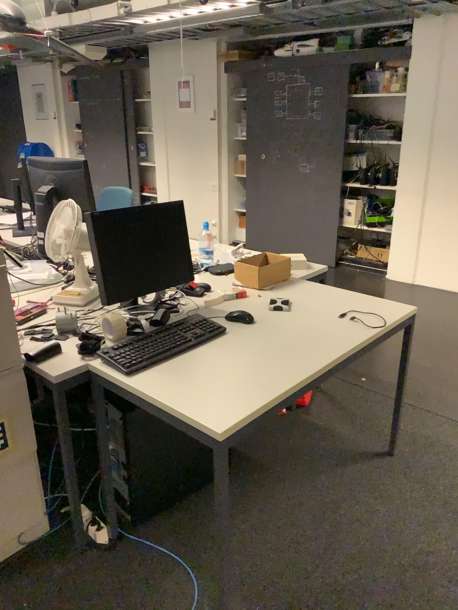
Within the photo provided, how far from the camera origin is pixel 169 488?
203 centimetres

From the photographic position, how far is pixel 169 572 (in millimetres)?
1746

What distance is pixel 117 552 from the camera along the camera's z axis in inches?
72.2

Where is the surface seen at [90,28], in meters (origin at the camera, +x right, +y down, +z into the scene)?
(-1.05, -2.06, 3.88)

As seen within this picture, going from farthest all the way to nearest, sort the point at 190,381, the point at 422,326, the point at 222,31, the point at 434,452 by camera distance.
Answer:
the point at 222,31 > the point at 422,326 > the point at 434,452 > the point at 190,381

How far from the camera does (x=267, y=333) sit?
73.3 inches

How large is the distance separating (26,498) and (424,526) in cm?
148

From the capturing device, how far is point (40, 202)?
135 inches

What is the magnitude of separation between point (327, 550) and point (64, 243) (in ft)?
5.27

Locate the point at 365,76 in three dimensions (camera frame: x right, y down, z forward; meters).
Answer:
(1.22, -1.98, 4.51)

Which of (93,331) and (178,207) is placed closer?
(93,331)

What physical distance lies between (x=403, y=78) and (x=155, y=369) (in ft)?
12.5

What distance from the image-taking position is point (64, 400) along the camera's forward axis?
233 cm

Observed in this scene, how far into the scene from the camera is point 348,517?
1979 millimetres

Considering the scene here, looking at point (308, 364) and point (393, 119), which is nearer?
point (308, 364)

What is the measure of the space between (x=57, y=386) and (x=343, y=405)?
5.34ft

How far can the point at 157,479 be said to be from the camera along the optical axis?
199 cm

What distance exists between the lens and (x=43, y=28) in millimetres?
3918

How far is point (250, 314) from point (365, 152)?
341 centimetres

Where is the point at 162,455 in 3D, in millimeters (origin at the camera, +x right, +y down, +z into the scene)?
(-256, 610, 1970)

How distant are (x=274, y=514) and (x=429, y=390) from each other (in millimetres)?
1330

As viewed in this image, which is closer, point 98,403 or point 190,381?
point 190,381

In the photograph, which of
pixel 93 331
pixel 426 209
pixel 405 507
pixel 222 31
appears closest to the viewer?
pixel 93 331
